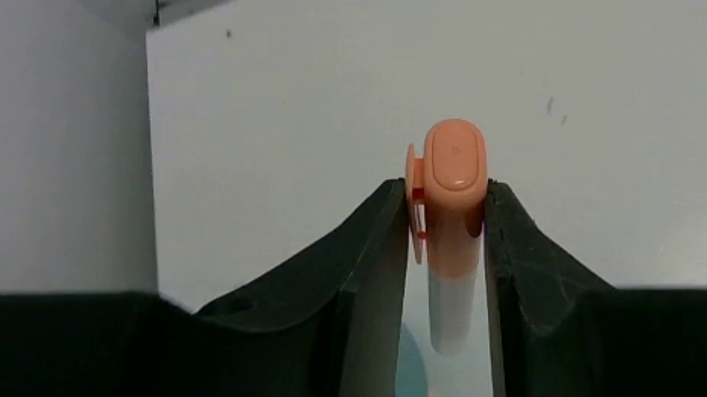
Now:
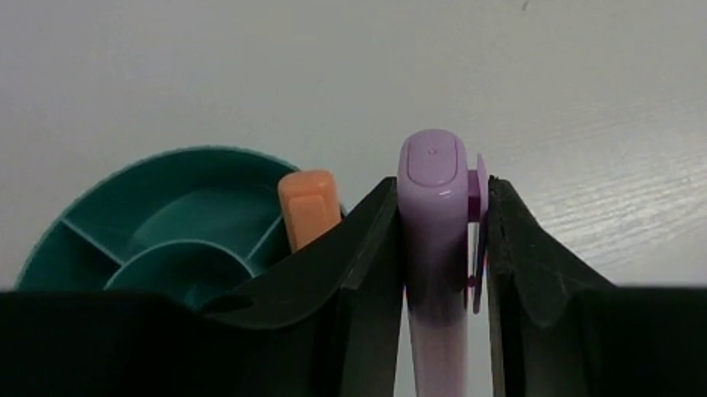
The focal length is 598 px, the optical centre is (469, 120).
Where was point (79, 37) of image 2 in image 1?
[229, 181]
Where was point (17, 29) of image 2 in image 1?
[193, 179]
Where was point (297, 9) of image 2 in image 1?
[375, 144]
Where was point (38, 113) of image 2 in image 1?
[204, 239]
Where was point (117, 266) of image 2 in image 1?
hidden
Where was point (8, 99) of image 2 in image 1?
[187, 230]
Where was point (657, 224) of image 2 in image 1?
hidden
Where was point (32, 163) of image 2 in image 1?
[200, 277]
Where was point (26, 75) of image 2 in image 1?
[198, 212]
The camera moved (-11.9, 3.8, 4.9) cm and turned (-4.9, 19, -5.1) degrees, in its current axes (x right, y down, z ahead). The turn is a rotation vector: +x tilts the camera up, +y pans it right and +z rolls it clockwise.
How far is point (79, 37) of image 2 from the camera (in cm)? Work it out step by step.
In image 1: (229, 181)
Lens distortion: small
With the camera's turn undone = (229, 181) rotated by (4.9, -19, 5.1) degrees = (-50, 101)
Parallax in x = -50 - 79 = -129 px
Pixels from centre = -50 - 469 = -519 px
Depth = (focal length * move right - pixels from centre * move ahead) / parallax = (598 * (-11.9) - (-519) * 4.9) / (-129) = (-7116.2 - (-2543.1)) / (-129) = -4573.1 / (-129) = 35.5 cm
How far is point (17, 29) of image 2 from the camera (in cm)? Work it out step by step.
In image 1: (193, 179)
Lens distortion: small
With the camera's turn undone = (193, 179) rotated by (4.9, -19, 5.1) degrees = (-105, 94)
Parallax in x = -105 - 17 = -122 px
Pixels from centre = -105 - 469 = -574 px
Depth = (focal length * move right - pixels from centre * move ahead) / parallax = (598 * (-11.9) - (-574) * 4.9) / (-122) = (-7116.2 - (-2812.6)) / (-122) = -4303.6 / (-122) = 35.3 cm
